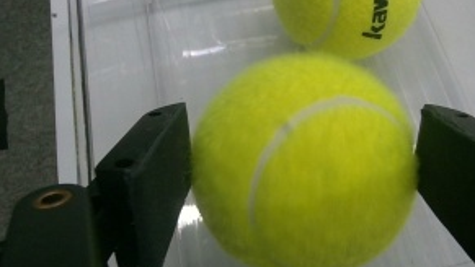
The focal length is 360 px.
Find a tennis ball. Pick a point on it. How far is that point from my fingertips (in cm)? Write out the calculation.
Where the fingertips would meet: at (296, 144), depth ≈ 10.8 cm
Tennis ball: at (346, 5), depth ≈ 13.5 cm
Forward = object depth - fingertip depth = 13.5 - 10.8 = 2.7 cm
Right of the fingertips ≈ 2.1 cm
Down from the fingertips ≈ -5.4 cm
Straight-line distance = √(forward² + right² + down²) = √(2.7² + 2.1² + (-5.4)²) = 6.4 cm
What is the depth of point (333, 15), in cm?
13.9
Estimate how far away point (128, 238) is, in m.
0.075
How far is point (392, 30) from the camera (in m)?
0.145
